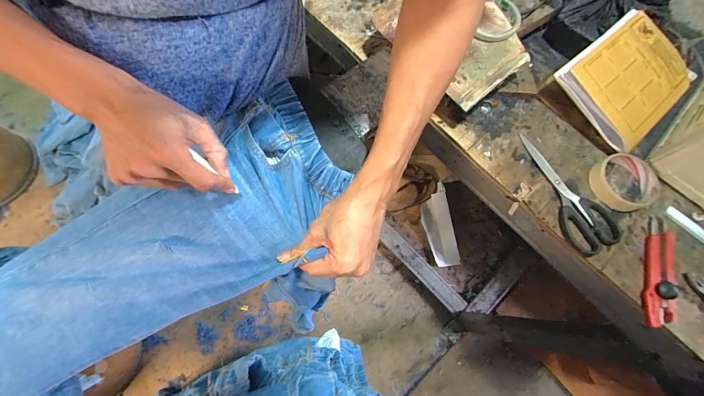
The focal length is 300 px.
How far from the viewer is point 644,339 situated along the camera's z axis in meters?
0.442

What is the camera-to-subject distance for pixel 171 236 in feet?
1.147

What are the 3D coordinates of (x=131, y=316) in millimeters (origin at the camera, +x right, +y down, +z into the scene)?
(-242, 130, 329)

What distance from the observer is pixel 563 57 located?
478mm

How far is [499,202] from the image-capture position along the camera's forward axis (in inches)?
18.91

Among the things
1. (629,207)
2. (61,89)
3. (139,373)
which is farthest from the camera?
(139,373)

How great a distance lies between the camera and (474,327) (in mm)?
1099

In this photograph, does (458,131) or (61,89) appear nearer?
(61,89)

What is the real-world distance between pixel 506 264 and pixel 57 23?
132.2 centimetres

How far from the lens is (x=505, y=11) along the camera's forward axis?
46.8 centimetres

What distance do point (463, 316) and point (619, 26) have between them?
97.3 centimetres

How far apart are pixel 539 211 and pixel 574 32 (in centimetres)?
30.0

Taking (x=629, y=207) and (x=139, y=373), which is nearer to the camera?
(x=629, y=207)

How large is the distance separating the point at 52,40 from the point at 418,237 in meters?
1.162

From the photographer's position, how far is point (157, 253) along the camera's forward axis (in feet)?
1.114

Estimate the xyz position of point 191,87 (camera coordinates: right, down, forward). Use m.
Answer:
(-0.177, -0.122, 0.330)

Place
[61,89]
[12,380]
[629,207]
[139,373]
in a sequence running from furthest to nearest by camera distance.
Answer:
[139,373] → [629,207] → [12,380] → [61,89]

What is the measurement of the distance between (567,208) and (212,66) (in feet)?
1.608

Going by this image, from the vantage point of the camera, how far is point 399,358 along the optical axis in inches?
44.89

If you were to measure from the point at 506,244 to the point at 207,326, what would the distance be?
1222 mm

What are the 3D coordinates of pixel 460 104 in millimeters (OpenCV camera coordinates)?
(154, -133, 427)

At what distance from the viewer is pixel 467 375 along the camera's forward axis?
1.159 meters

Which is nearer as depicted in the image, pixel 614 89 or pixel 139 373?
pixel 614 89
